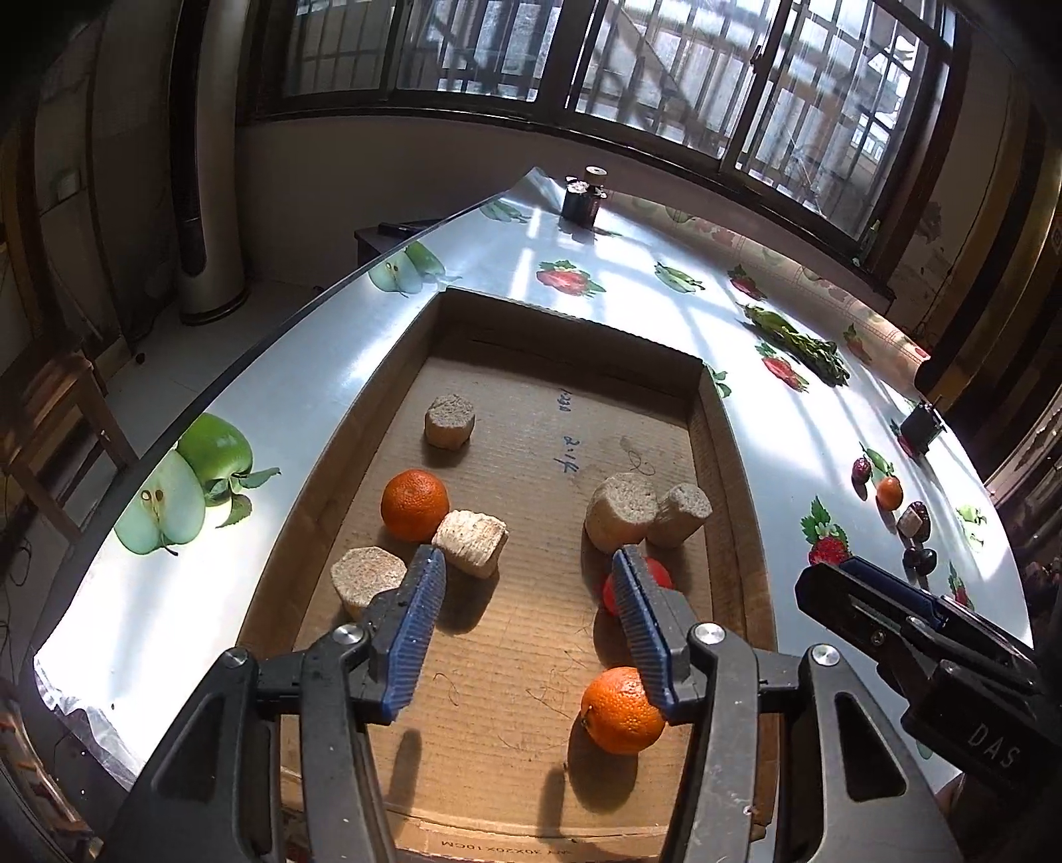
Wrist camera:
Compared to 6.2 cm, is the beige corn-cob chunk at pixel <470, 540> wider? (yes/no) No.
Tell me how far into the scene the beige corn-cob chunk at pixel <470, 540> sits, measured from the camera. ~15.6 cm.
